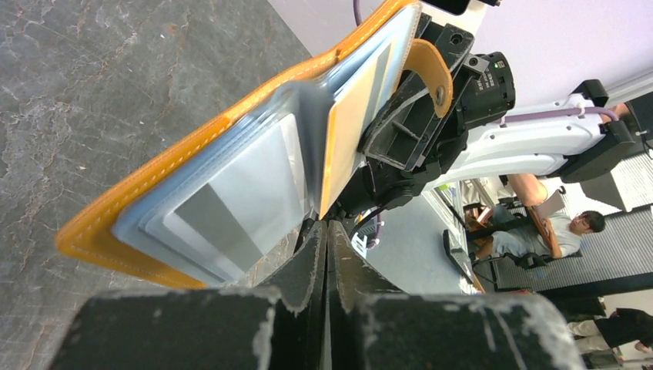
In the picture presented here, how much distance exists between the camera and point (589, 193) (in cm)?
98.5

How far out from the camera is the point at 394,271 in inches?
23.06

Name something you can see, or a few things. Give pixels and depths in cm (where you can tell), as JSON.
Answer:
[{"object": "open holder", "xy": [192, 155], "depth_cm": 9.3}, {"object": "cards", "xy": [230, 207]}]

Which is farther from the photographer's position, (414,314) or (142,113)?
(142,113)

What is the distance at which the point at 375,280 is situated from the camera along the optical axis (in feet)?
0.265

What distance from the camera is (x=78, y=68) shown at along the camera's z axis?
284 mm

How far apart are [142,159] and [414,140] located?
0.239 metres

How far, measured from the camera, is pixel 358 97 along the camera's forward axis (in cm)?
13.5

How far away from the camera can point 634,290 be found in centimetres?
332.0

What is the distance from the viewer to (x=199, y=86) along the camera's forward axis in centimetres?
38.6

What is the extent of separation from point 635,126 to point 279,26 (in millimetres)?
808

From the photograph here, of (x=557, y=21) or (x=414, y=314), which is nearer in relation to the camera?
(x=414, y=314)

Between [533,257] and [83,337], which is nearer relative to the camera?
[83,337]

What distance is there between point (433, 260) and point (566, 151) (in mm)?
394

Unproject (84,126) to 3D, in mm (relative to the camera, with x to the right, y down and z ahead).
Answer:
(-204, -49, 271)

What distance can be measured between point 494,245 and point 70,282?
3419 millimetres

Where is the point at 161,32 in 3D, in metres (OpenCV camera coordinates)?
(-0.192, -0.172, 0.370)

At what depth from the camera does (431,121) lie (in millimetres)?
230
